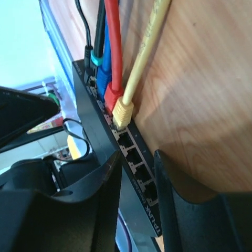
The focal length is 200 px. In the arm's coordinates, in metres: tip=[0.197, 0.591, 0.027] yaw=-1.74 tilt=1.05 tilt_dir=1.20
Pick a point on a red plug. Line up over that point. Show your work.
Red plug: at (112, 96)
Where the gripper would land: (152, 146)
Gap right in the picture ~ -0.025 m
Gap up in the picture ~ 0.036 m
Picture right, in the arm's axes = (cos(yaw), sin(yaw)) = (cos(-1.74), sin(-1.74)) = (-0.168, -0.986)
Picture up, in the arm's axes = (-sin(yaw), cos(yaw)) = (0.986, -0.168)
Move = gap right * picture right + gap up * picture up = -0.025 * (-0.168, -0.986) + 0.036 * (0.986, -0.168) = (0.040, 0.019) m
Goal = tip + move = (0.197, 0.591) + (0.040, 0.019) = (0.237, 0.610) m
Distance to move = sqrt(0.040**2 + 0.019**2) = 0.044 m
Already lined up (within 0.02 m)? 0.044 >= 0.02, so no
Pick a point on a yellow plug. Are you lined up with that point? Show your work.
Yellow plug: at (123, 112)
Where the gripper would land: (152, 146)
Gap right in the picture ~ -0.013 m
Gap up in the picture ~ 0.030 m
Picture right, in the arm's axes = (cos(yaw), sin(yaw)) = (cos(-1.74), sin(-1.74)) = (-0.168, -0.986)
Picture up, in the arm's axes = (-sin(yaw), cos(yaw)) = (0.986, -0.168)
Move = gap right * picture right + gap up * picture up = -0.013 * (-0.168, -0.986) + 0.030 * (0.986, -0.168) = (0.032, 0.008) m
Goal = tip + move = (0.197, 0.591) + (0.032, 0.008) = (0.229, 0.599) m
Distance to move = sqrt(0.032**2 + 0.008**2) = 0.033 m
Lined up (within 0.02 m)? 0.033 >= 0.02, so no
